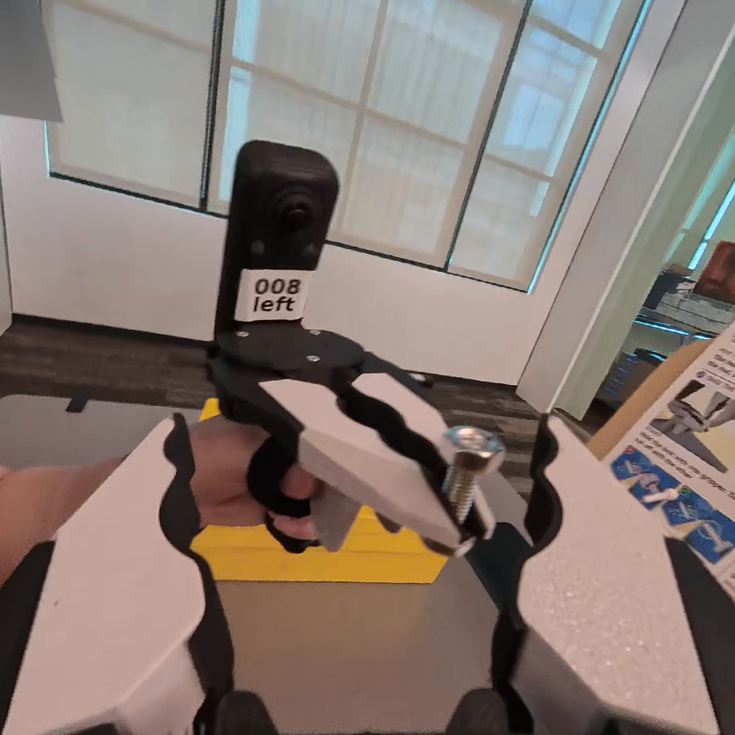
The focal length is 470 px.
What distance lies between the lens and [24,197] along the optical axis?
2432mm

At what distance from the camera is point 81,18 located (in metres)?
2.363

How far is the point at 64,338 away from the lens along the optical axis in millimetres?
2568

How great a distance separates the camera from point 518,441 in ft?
9.482

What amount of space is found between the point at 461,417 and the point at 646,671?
304.3 cm

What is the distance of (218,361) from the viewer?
8.46 inches

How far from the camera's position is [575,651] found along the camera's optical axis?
60 mm

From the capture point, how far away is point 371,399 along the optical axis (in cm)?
19.9

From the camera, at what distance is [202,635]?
0.064 meters

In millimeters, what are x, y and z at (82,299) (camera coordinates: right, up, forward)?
(-1534, 336, 2647)

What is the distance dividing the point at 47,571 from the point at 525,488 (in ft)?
8.164

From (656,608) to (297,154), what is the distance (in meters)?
0.210

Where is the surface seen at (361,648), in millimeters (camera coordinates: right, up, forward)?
(-5, -267, 407)

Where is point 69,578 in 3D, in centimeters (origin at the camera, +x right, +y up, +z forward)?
(-4.9, -3.5, 7.3)

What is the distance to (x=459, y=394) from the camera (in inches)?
135.90
